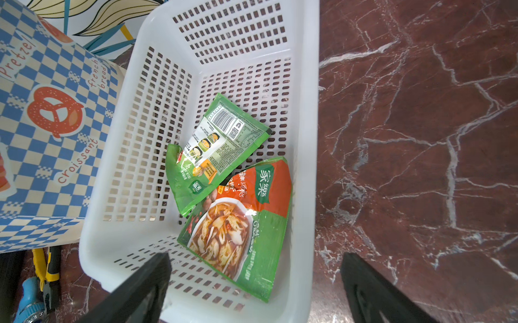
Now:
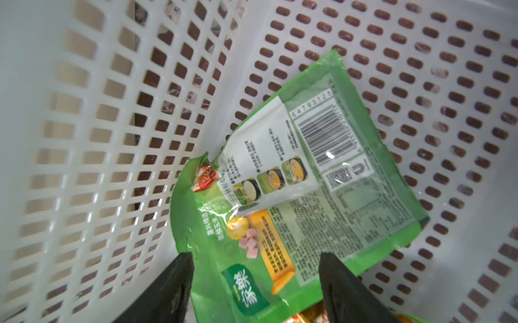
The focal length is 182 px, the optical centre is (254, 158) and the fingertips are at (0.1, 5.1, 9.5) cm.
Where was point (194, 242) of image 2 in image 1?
[178, 183]
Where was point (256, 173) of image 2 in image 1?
[197, 143]
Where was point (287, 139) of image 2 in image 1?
[208, 128]
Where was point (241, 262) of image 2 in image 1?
[195, 179]
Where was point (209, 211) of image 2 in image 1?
[183, 169]
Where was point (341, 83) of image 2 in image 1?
[224, 101]
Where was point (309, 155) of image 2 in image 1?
[219, 130]
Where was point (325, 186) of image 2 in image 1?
[229, 139]
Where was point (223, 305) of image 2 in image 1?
[188, 196]
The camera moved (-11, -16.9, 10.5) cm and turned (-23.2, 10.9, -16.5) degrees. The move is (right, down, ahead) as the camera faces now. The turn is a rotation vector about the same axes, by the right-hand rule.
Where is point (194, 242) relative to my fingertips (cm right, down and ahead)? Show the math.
Match in image 1: (178, 183)
Lens distortion: small
With the camera's turn undone = (178, 183) rotated by (23.2, -10.9, 16.5) degrees = (134, 74)
Shift in y = 74 − 242 = -168 px
Pixels from centre = 74 − 158 = -84 px
Depth = (focal length × move down − pixels from centre × move ahead) ÷ shift = (182 × (-16.9) − (-84) × 10.5) ÷ (-168) = (-3075.8 − (-882)) ÷ (-168) = -2193.8 ÷ (-168) = 13.1 cm
Right of the camera ≈ -4.3 cm
Down from the camera ≈ 5.6 cm
Offset = (right, down, depth) − fingertips = (-4.3, 5.6, 13.1) − (0.1, 5.1, 9.5) = (-4.4, 0.5, 3.6) cm
Is that point where the fingertips would close? no
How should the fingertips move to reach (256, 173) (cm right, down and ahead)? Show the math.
Match in image 1: (197, 143)
Lens distortion: small
With the camera's turn undone = (197, 143) rotated by (23.2, -10.9, 16.5) degrees = (164, 30)
Shift in y = 30 − 173 = -143 px
Pixels from centre = 30 − 158 = -128 px
Depth = (focal length × move down − pixels from centre × move ahead) ÷ shift = (182 × (-16.9) − (-128) × 10.5) ÷ (-143) = (-3075.8 − (-1344)) ÷ (-143) = -1731.8 ÷ (-143) = 12.1 cm
Right of the camera = (x − centre x) × depth ÷ focal length = (256 − 254) × 12.1 ÷ 182 = 0.1 cm
Down from the camera = (y − centre y) × depth ÷ focal length = (173 − 158) × 12.1 ÷ 182 = 1.0 cm
Offset = (right, down, depth) − fingertips = (0.1, 1.0, 12.1) − (0.1, 5.1, 9.5) = (0.0, -4.1, 2.6) cm
Is that point where the fingertips would close? no
